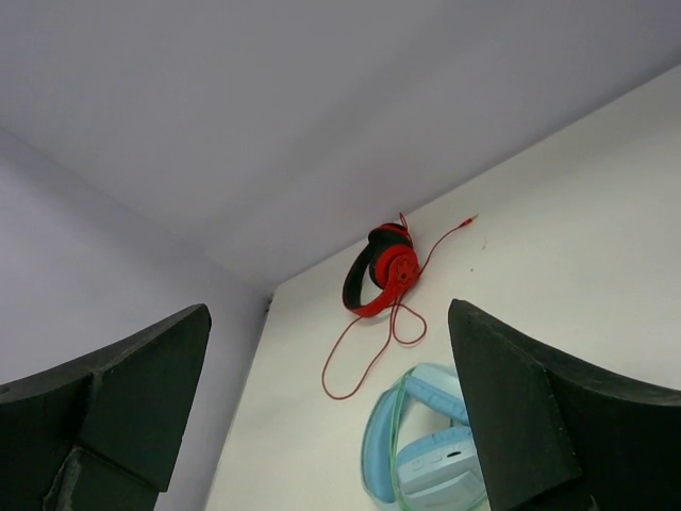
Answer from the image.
<question>What depth would a depth sensor at the camera report for the headphones at pixel x=410, y=463 in meters?</question>
<answer>0.443 meters.</answer>
<question>Estimate the true distance between the headphones at pixel x=410, y=463 and the spot at x=108, y=335. Give it in meters.</question>
<answer>0.738 meters.</answer>
<question>How far into the scene is the spot at x=629, y=63, counting from the camera in meters?</question>
<answer>0.629 meters.</answer>
